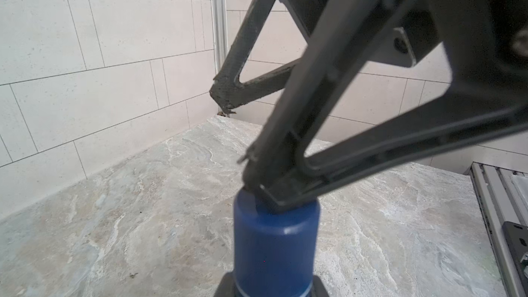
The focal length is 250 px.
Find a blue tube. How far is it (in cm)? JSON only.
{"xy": [275, 252], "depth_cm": 6.6}
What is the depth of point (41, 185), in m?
0.488
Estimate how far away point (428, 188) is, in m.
0.510
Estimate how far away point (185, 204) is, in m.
0.459
